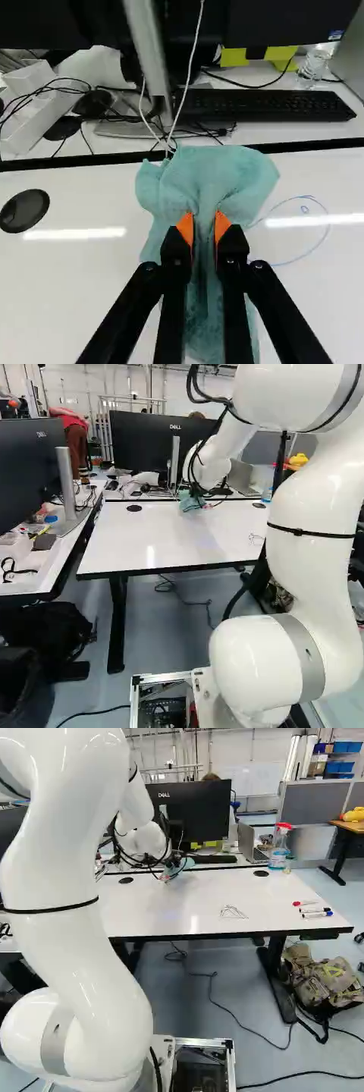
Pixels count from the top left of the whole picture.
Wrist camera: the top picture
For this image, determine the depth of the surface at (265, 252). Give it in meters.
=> Maybe 0.277 meters.
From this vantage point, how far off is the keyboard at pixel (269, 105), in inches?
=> It's 16.7 inches away.
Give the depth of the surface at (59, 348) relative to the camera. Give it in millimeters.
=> Around 242 millimeters.
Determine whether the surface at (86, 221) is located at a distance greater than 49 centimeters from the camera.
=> no
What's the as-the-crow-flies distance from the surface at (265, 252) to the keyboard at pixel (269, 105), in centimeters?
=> I'd say 34.4 centimeters.
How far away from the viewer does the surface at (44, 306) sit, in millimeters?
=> 273 millimeters.
